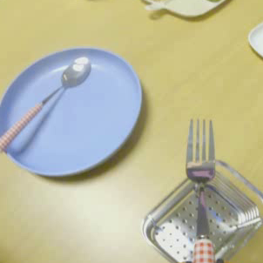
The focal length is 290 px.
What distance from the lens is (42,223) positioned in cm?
33.6

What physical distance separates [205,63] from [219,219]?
267mm

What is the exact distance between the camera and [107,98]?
1.299 feet

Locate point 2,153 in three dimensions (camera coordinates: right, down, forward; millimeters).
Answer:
(-194, 32, 391)

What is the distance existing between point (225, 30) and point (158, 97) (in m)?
0.195

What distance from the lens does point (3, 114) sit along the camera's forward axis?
38.6 cm

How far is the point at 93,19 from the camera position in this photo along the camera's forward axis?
0.500 metres

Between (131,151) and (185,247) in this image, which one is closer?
(185,247)

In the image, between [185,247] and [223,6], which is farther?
[223,6]

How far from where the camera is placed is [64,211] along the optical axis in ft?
1.113

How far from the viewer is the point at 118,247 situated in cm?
31.0

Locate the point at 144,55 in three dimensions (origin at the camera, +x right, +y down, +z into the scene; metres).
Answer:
(0.016, -0.138, 0.440)

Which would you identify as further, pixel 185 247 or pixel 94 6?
pixel 94 6

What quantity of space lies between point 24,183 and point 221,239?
26.7 centimetres

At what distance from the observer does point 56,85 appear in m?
0.415

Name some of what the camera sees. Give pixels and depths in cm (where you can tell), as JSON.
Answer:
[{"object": "blue plate", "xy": [98, 133], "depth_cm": 37.3}, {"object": "metal holder", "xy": [206, 220]}, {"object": "spoon", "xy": [44, 105], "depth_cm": 39.3}]

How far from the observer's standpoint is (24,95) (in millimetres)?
409

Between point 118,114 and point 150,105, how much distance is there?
4.9 cm
